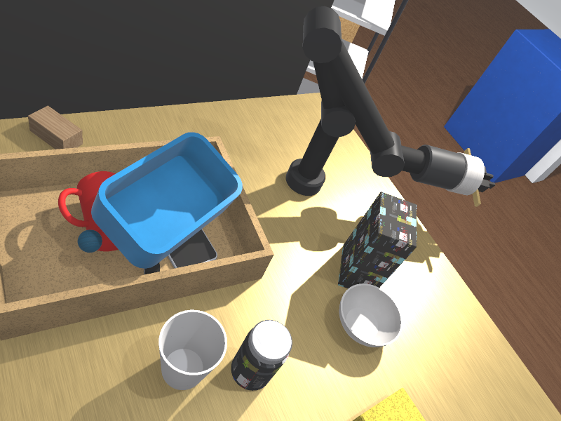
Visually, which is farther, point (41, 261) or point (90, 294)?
point (41, 261)

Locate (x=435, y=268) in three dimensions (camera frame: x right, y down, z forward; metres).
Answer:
(0.301, 0.112, 0.926)

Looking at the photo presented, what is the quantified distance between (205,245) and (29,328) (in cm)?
28.0

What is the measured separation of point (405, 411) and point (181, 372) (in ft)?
1.087

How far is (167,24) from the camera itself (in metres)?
0.968

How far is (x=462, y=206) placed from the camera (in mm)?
2466

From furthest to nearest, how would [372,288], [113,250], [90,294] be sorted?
[372,288] > [113,250] > [90,294]

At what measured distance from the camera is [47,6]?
2.740ft

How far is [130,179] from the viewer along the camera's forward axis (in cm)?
69.9

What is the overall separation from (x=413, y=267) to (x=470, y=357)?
0.607ft

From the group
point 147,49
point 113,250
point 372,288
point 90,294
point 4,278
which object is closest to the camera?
point 90,294

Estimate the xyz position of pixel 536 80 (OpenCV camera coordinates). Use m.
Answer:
(1.260, -0.639, 2.341)

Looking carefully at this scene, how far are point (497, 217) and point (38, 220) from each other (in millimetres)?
2321

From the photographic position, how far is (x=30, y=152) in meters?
0.723

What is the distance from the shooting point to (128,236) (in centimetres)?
63.5

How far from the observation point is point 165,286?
2.236 ft

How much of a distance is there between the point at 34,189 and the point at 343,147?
62.9cm

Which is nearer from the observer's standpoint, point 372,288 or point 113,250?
point 113,250

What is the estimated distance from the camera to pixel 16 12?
0.820 metres

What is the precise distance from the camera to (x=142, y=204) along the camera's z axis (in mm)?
722

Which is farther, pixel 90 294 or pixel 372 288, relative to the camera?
pixel 372 288

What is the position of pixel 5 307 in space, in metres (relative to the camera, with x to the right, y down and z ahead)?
(-0.332, 0.117, 0.575)

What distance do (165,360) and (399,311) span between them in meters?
0.396
